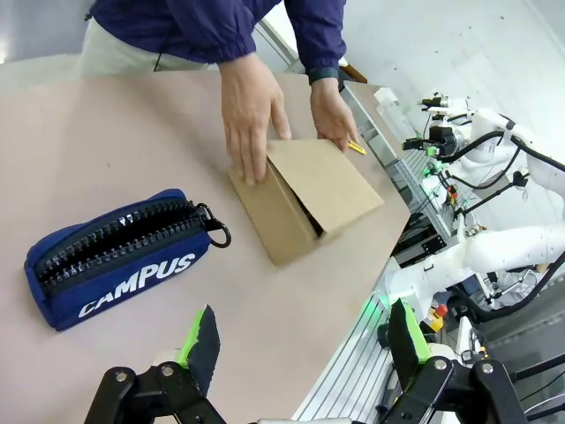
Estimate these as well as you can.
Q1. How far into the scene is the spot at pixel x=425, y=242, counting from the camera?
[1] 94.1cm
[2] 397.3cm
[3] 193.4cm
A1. [3]

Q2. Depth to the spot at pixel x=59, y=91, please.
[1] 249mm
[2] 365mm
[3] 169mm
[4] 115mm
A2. [2]

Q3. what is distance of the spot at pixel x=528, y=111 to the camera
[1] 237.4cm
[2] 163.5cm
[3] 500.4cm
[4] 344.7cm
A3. [1]

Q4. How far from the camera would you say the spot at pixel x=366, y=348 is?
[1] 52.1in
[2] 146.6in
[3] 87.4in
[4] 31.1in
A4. [4]

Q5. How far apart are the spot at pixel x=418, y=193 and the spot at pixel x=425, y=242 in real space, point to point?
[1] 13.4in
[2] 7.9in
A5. [1]

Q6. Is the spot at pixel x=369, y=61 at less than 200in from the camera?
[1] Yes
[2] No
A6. [1]

